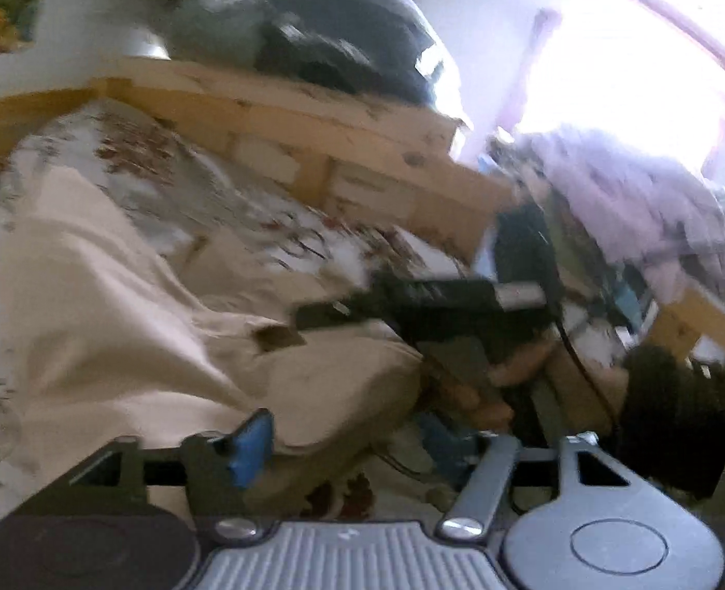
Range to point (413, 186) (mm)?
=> Point (413, 186) sits about 549 mm away.
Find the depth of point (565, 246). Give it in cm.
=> 44.4 cm.
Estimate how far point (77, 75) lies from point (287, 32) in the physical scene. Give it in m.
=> Around 0.492 m.
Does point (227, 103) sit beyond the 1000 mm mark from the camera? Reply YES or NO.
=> NO
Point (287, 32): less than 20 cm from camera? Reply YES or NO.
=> NO
